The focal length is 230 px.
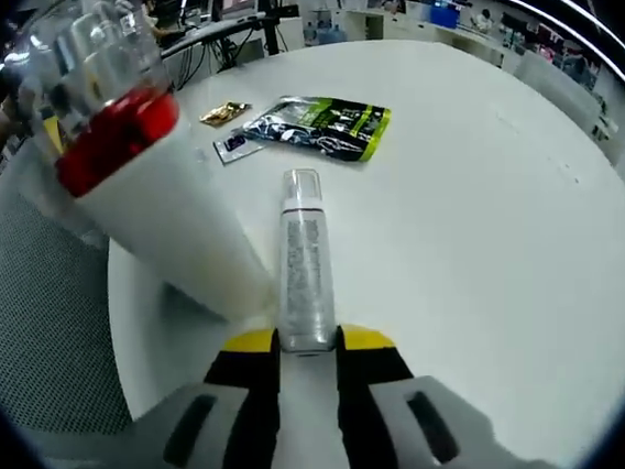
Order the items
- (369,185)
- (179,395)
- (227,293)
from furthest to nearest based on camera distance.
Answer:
1. (369,185)
2. (227,293)
3. (179,395)

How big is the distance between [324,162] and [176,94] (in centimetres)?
48.2

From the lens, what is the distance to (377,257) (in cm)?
15.0

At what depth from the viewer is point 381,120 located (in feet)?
0.77

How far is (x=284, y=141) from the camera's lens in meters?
0.22

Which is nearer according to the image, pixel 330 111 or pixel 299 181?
pixel 299 181

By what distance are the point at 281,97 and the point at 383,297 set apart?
0.30 meters

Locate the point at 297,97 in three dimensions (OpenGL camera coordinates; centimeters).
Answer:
(-2.1, 19.1, -28.3)

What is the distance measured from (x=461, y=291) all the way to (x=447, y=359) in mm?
47

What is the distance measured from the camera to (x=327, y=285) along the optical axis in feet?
0.39

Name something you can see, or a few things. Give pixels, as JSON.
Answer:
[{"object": "clear bottle", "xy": [305, 258]}]

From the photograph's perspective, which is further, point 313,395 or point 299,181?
point 299,181

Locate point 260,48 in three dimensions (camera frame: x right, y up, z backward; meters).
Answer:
(-0.412, 1.461, -1.363)

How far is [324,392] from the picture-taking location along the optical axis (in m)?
0.11

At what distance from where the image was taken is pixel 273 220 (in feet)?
0.57

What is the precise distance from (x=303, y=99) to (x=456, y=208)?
0.777 feet

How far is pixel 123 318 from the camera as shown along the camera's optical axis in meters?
0.13

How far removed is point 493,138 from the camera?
0.709 ft
